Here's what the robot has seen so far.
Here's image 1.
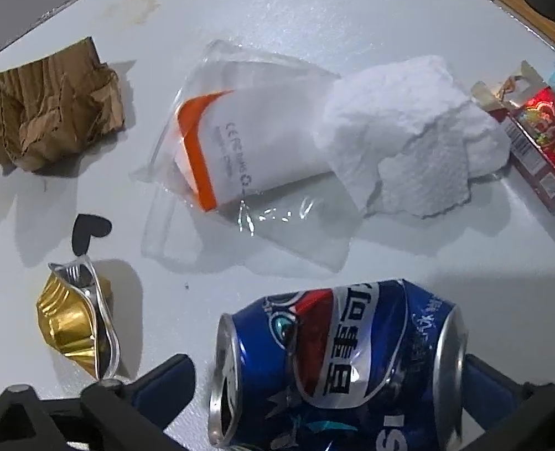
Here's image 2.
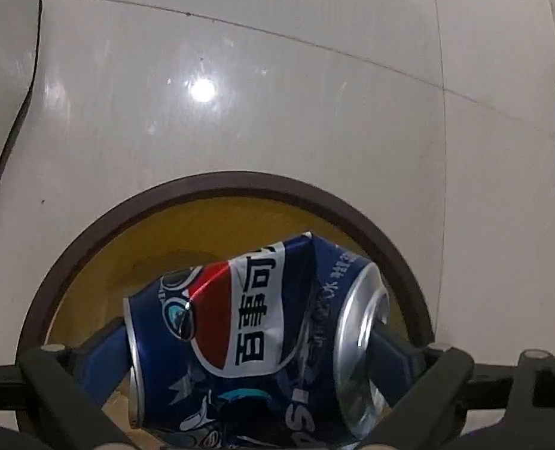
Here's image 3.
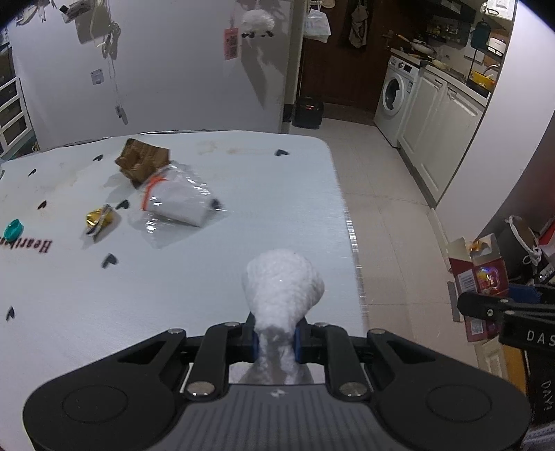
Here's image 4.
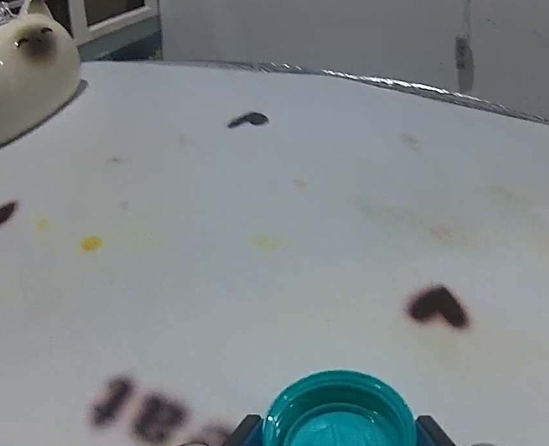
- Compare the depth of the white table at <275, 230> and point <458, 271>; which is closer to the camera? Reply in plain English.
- point <458, 271>
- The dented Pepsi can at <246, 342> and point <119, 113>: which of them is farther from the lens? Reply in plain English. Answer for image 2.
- The farther one is point <119, 113>.
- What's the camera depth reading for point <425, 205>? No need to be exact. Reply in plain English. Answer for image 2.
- About 595 mm.
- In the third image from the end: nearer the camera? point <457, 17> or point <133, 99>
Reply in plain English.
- That's point <133, 99>.
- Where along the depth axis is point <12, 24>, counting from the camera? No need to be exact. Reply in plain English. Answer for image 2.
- Somewhere near 340 mm.
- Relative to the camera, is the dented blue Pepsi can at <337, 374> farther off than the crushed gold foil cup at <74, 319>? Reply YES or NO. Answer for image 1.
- NO
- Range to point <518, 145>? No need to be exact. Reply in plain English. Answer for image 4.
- That's 325 mm.
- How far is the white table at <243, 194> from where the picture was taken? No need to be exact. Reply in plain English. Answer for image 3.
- Close to 403 mm.
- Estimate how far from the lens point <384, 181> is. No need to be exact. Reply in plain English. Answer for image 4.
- Around 290 mm.
